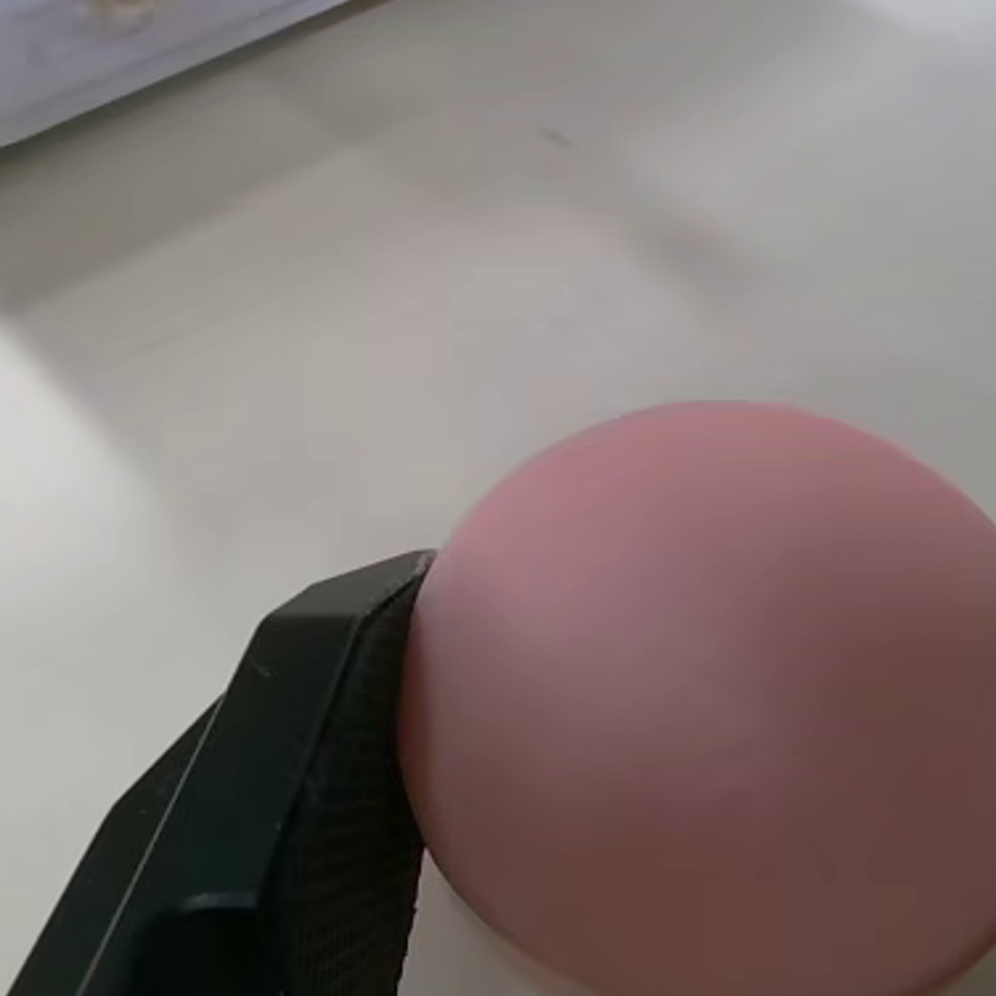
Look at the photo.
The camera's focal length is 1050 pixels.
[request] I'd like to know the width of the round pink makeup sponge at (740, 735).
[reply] About 4.9 cm.
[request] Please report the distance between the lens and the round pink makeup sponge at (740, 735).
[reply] About 7.1 cm.
